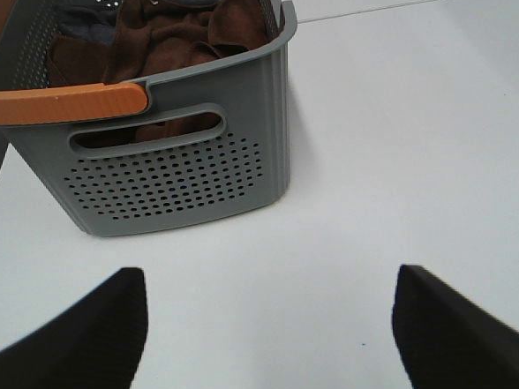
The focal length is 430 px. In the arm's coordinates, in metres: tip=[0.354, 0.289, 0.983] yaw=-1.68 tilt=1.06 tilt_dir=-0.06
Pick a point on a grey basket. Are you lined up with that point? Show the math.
Grey basket: at (184, 167)
Spot straight below the gripper: below the picture
Offset right in the picture: about -0.083 m
Offset up in the picture: about 0.198 m
Picture right, in the arm's axes = (cos(yaw), sin(yaw)) = (cos(-1.68), sin(-1.68)) = (-0.109, -0.994)
Picture up, in the arm's axes = (-sin(yaw), cos(yaw)) = (0.994, -0.109)
Move = offset right * picture right + offset up * picture up = -0.083 * (-0.109, -0.994) + 0.198 * (0.994, -0.109) = (0.206, 0.061) m
Goal = tip + move = (0.354, 0.289) + (0.206, 0.061) = (0.560, 0.350) m
Distance to move = sqrt(0.206^2 + 0.061^2) = 0.215 m
Lined up (within 0.02 m)? 0.215 >= 0.02, so no
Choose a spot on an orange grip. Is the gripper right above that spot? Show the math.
Orange grip: at (68, 100)
Spot straight below the gripper: below the picture
Offset right in the picture: about -0.142 m
Offset up in the picture: about 0.182 m
Picture right, in the arm's axes = (cos(yaw), sin(yaw)) = (cos(-1.68), sin(-1.68)) = (-0.109, -0.994)
Picture up, in the arm's axes = (-sin(yaw), cos(yaw)) = (0.994, -0.109)
Move = offset right * picture right + offset up * picture up = -0.142 * (-0.109, -0.994) + 0.182 * (0.994, -0.109) = (0.196, 0.121) m
Goal = tip + move = (0.354, 0.289) + (0.196, 0.121) = (0.550, 0.410) m
Distance to move = sqrt(0.196^2 + 0.121^2) = 0.230 m
Lined up (within 0.02 m)? 0.230 >= 0.02, so no
